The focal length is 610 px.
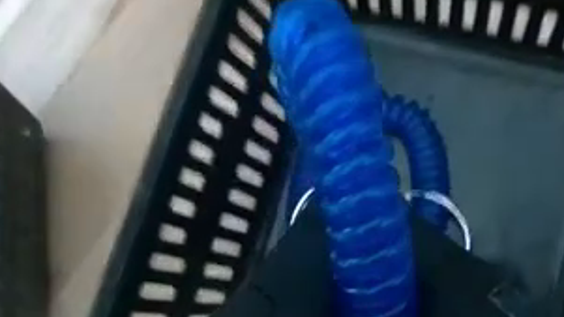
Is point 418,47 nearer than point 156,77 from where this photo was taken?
Yes

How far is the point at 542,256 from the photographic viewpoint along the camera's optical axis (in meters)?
0.161

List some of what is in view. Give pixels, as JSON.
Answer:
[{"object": "blue coil band", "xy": [349, 197]}]

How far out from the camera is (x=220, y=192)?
15.8 cm

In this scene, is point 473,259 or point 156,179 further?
point 156,179

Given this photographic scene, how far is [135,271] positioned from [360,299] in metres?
0.074

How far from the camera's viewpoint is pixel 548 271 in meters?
0.160

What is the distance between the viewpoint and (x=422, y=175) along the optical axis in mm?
162

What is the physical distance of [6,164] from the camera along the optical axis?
176 mm

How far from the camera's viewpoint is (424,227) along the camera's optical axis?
0.311ft

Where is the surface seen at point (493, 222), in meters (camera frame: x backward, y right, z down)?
(-0.166, 0.058, 0.017)

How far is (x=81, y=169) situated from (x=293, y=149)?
0.240ft

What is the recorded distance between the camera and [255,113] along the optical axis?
0.166 m

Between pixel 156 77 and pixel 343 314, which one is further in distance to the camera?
pixel 156 77

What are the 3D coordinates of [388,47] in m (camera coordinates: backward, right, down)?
(-0.182, 0.033, -0.034)

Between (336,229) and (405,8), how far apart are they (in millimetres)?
110

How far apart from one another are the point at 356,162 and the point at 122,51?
15.5cm

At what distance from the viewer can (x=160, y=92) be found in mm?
203
